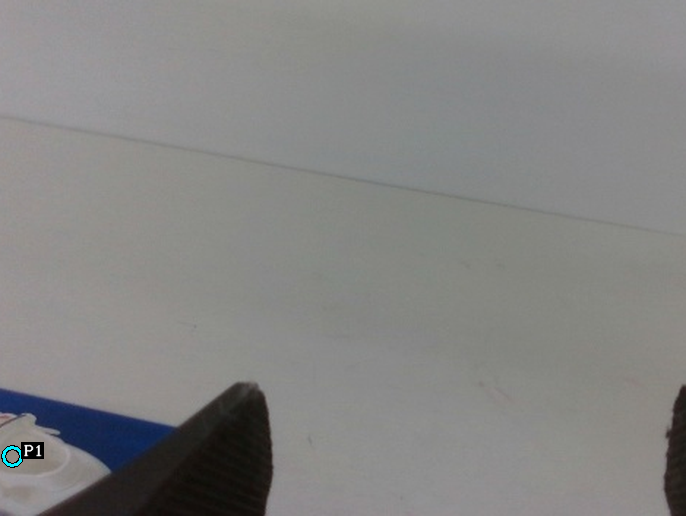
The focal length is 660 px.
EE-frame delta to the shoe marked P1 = 26.4 centimetres to the left, 18.2 centimetres down and 23.1 centimetres forward
